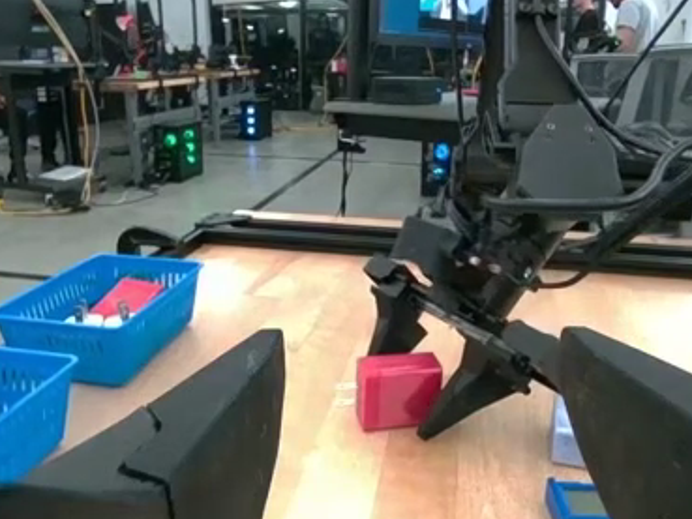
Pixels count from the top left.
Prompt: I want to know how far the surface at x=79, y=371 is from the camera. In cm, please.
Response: ~46.7cm

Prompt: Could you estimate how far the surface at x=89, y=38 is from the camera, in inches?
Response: ~155.7in

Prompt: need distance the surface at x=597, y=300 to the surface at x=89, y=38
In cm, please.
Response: ~412.1cm

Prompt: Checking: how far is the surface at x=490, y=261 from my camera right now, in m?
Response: ~0.400m

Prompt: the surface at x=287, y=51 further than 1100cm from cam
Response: no

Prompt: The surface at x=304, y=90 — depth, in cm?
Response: ~522.9cm

